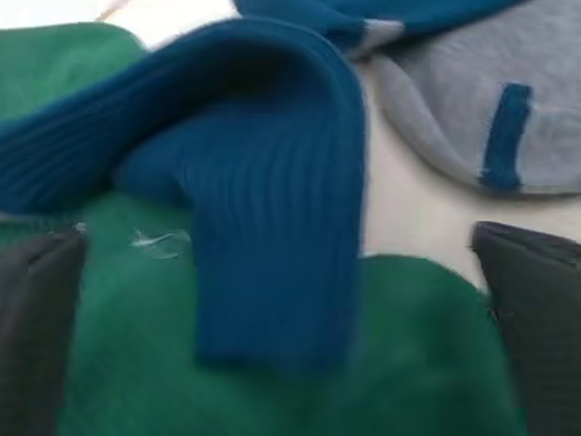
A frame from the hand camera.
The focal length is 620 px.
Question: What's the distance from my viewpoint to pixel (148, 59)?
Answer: 12.7 cm

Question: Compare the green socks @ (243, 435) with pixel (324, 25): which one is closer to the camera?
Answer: The green socks @ (243, 435)

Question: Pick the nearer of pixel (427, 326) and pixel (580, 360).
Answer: Pixel (580, 360)

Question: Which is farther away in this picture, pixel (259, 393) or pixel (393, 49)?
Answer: Pixel (393, 49)

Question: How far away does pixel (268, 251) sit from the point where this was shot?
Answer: 11.1 cm

